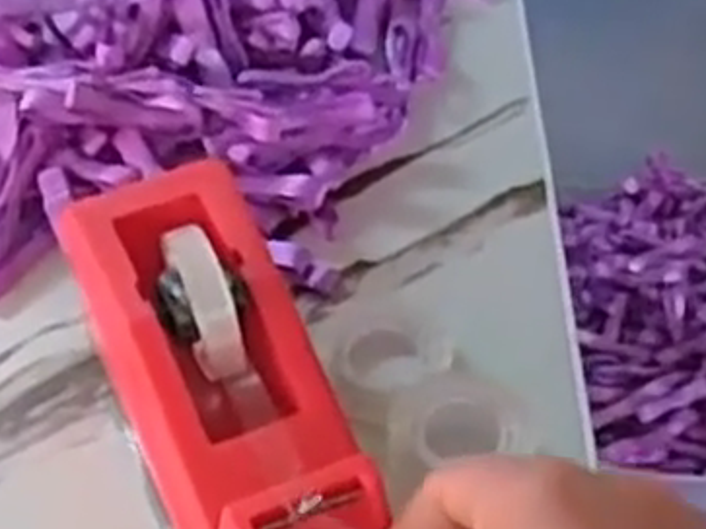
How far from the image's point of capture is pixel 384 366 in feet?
1.524

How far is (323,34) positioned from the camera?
1.831 feet

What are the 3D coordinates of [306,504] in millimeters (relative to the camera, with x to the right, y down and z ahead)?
(-12, 64, 348)

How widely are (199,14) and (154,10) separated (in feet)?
0.060

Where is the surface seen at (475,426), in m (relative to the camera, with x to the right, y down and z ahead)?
(0.039, 0.053, 0.428)

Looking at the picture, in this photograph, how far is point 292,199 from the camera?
1.659ft

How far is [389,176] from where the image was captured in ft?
1.774

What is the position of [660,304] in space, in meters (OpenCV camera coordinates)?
(0.216, 0.029, 0.941)

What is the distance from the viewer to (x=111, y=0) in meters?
0.537

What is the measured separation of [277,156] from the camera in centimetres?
50.7

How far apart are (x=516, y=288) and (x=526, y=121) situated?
9.5cm

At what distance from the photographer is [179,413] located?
15.08 inches

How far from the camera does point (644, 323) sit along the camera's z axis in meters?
0.933

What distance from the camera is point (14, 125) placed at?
1.663 feet

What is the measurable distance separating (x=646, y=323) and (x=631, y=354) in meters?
0.034
